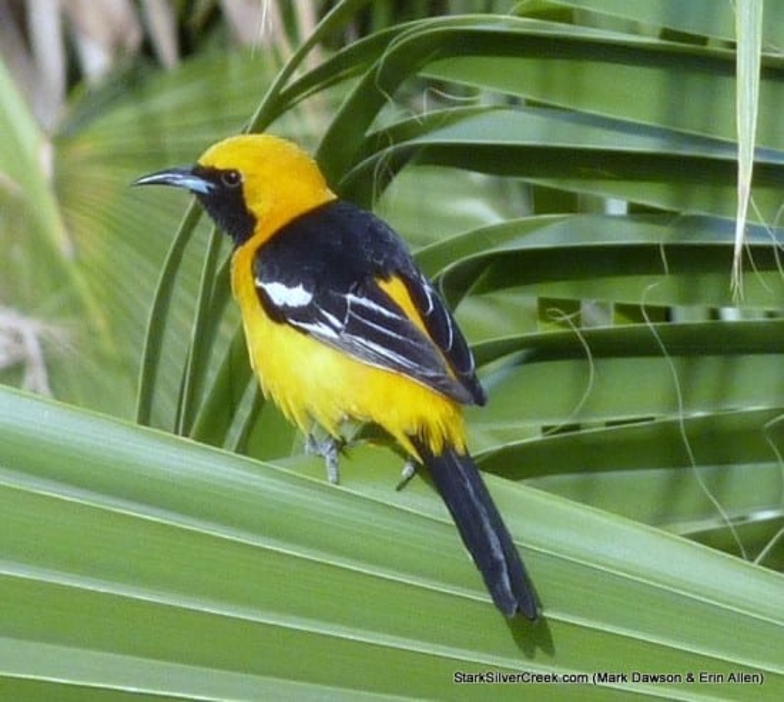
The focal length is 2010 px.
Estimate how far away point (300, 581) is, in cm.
37.0
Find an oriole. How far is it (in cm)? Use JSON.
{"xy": [349, 331], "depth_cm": 55.4}
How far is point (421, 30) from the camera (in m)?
0.46
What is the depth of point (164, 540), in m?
0.37
